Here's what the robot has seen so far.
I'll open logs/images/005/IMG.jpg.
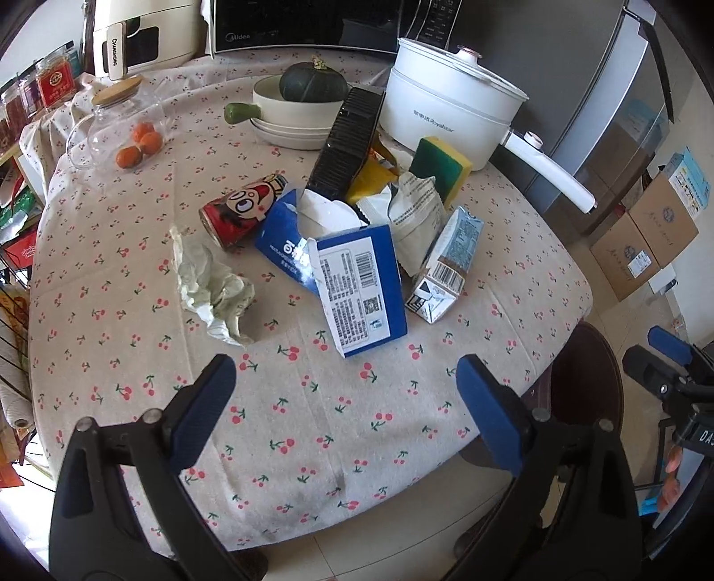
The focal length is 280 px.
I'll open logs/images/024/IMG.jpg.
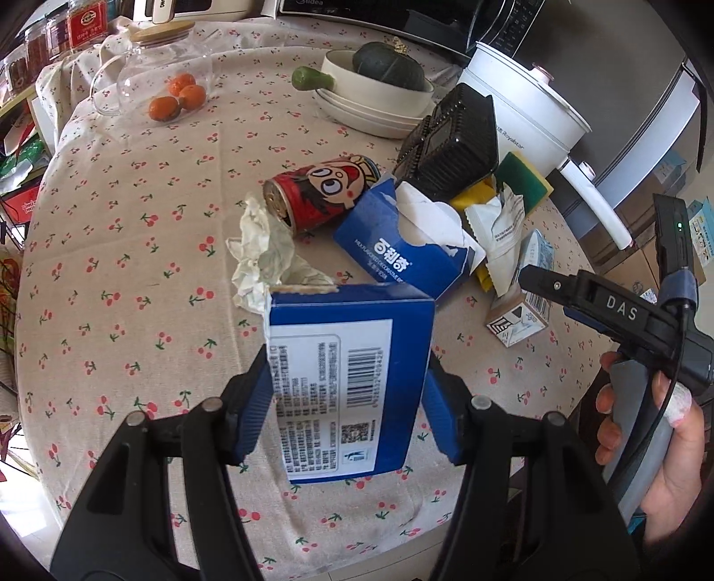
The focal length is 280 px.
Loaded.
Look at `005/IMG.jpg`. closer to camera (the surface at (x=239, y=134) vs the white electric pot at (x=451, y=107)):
The white electric pot at (x=451, y=107)
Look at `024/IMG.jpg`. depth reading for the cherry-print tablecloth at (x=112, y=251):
0.16 meters
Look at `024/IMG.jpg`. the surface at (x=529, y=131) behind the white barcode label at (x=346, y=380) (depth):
0.18 meters
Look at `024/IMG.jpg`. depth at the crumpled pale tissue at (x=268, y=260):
0.13 meters
